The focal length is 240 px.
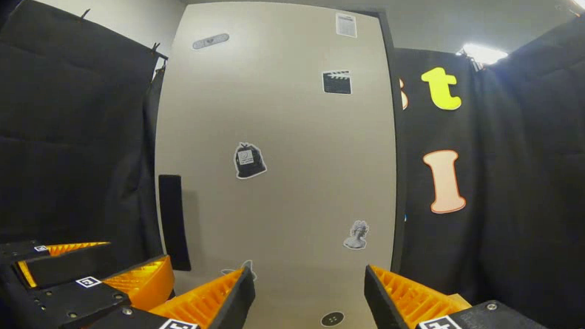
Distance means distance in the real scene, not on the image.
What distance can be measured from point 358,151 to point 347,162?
0.073 feet

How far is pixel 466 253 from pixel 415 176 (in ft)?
1.501

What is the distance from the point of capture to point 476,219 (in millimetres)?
749

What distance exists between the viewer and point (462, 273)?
0.711 m

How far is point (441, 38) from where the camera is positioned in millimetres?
1127

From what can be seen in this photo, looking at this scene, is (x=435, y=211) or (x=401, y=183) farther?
(x=435, y=211)

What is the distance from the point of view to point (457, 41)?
3.584 feet

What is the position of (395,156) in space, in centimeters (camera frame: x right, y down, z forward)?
(14.8, -1.3, 31.8)

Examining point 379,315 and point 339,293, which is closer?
point 379,315

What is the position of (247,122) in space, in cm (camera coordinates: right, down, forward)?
(-5.4, -5.6, 27.3)

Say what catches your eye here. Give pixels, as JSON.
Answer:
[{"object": "door", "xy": [285, 188]}]

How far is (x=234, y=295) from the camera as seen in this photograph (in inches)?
4.24

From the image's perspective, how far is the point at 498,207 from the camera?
67.3cm

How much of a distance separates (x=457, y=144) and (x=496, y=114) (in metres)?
0.274

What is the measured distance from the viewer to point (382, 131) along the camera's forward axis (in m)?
0.316

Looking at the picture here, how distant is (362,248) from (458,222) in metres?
0.751

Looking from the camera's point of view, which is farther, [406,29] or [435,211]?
[406,29]

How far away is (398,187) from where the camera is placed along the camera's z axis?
31.6 centimetres
